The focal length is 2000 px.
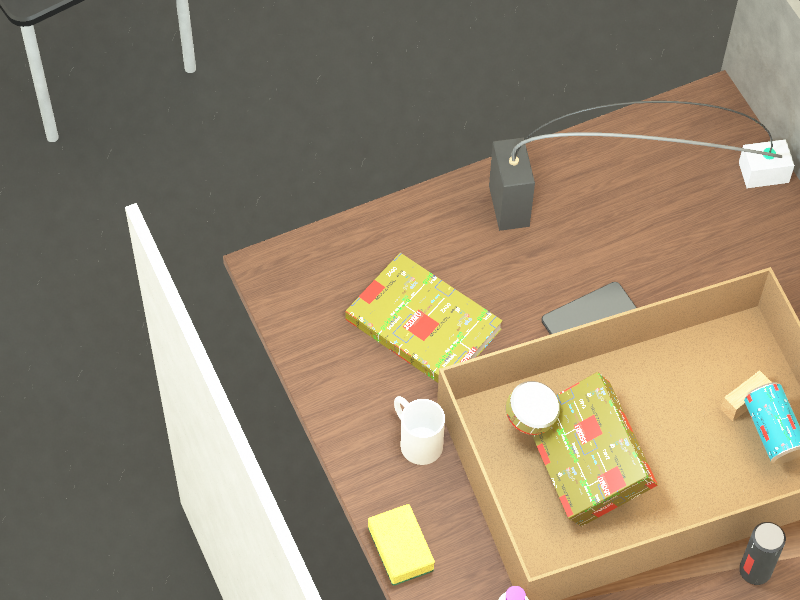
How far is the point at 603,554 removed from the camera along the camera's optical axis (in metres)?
3.11

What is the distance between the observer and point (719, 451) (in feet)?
10.95

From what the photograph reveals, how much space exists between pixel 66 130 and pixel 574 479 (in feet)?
6.59

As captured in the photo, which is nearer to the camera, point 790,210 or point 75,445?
point 790,210

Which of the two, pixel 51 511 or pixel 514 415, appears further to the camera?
pixel 51 511

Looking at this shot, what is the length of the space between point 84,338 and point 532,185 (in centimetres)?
141.6

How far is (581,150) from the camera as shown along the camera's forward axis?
3.66 metres

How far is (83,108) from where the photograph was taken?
4810mm

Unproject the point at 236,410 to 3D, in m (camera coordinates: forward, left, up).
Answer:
(4.389, 0.359, -0.243)

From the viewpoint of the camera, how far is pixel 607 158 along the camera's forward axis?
11.973ft

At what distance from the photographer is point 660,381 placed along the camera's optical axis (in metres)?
3.41

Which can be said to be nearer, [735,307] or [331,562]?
[735,307]

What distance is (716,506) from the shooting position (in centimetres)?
328.5

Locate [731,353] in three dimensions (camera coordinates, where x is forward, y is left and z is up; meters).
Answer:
(3.436, -0.570, -0.092)

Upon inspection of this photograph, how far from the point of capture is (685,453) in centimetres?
333.5

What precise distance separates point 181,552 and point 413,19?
5.001 feet

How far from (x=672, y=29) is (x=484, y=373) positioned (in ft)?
6.18
